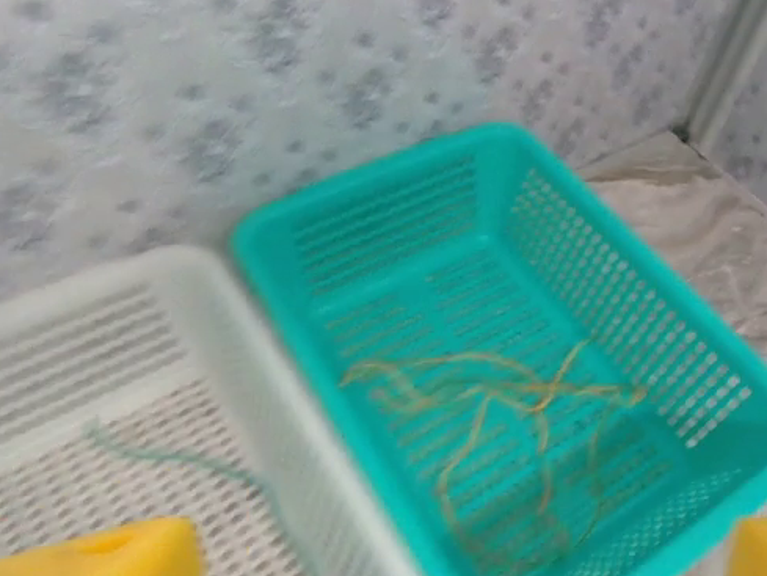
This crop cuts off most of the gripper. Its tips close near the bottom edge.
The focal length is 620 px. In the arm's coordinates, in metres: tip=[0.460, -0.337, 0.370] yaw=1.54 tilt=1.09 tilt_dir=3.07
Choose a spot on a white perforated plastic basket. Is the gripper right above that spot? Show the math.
White perforated plastic basket: pixel (149, 344)
Where the gripper would land: below the picture
Gap right in the picture ≈ -0.206 m
Gap up in the picture ≈ 0.226 m
Picture right, in the arm's axes = (cos(yaw), sin(yaw)) = (cos(1.54), sin(1.54)) = (0.031, 1.000)
Picture up, in the arm's axes = (-sin(yaw), cos(yaw)) = (-1.000, 0.031)
Move = gap right · picture right + gap up · picture up = -0.206 · (0.031, 1.000) + 0.226 · (-1.000, 0.031) = (-0.232, -0.199) m
New position = tip + move = (0.460, -0.337) + (-0.232, -0.199) = (0.228, -0.536) m
Distance to move = √((-0.232)² + (-0.199)²) = 0.306 m
Lined up (within 0.02 m)? 0.306 ≥ 0.02, so no
